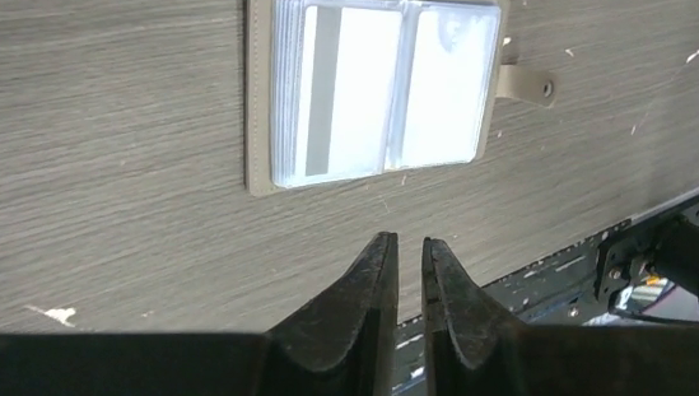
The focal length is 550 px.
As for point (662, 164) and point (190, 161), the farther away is point (662, 164).
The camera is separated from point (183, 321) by 308 mm.
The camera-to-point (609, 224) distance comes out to 483 mm.
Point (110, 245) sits 270 mm from the camera.
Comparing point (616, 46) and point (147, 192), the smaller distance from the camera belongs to point (147, 192).
